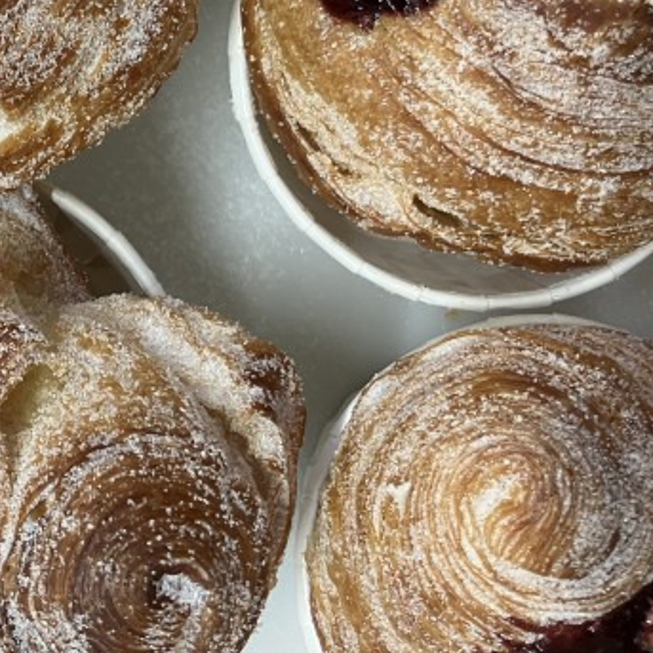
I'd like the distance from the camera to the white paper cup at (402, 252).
It's 36.5 cm away.

